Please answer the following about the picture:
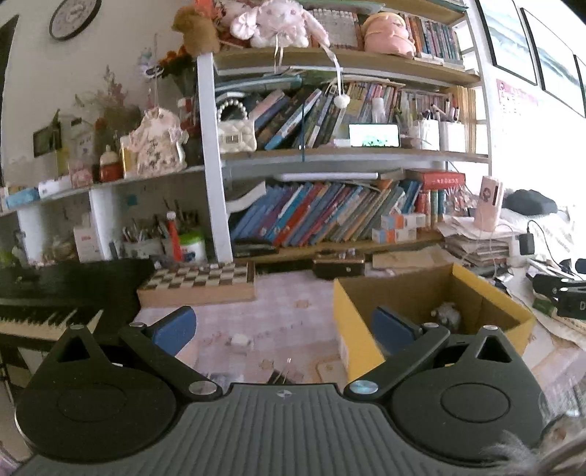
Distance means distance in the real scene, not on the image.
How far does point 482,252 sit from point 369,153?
17.27 inches

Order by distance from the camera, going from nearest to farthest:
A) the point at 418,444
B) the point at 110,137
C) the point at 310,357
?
the point at 418,444 < the point at 310,357 < the point at 110,137

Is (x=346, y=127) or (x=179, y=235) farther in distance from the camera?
(x=179, y=235)

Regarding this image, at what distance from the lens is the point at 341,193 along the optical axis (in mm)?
810

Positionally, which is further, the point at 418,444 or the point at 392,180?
the point at 392,180

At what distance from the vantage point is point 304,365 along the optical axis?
0.40 metres

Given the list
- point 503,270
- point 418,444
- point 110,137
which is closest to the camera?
point 418,444

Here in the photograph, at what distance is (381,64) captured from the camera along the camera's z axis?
0.68 metres

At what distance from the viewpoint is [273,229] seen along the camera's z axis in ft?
2.67

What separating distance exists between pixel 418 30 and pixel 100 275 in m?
1.32

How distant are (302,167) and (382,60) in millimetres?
439

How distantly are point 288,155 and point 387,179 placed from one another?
35.2 centimetres

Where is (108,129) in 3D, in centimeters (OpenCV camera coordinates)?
(-59.8, -39.1, 74.1)

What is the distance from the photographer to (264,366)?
1.313 ft

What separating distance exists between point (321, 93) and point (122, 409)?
0.80 meters

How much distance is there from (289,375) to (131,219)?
849 millimetres

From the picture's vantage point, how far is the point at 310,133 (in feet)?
2.47

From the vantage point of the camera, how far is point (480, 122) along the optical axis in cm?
73.9

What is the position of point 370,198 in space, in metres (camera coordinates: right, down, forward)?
(0.273, -0.140, 0.823)

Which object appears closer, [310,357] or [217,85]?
[310,357]

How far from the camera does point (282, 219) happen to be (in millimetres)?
809

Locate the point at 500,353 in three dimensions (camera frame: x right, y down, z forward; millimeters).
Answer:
(73, 37, 64)

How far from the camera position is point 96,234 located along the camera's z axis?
0.73m
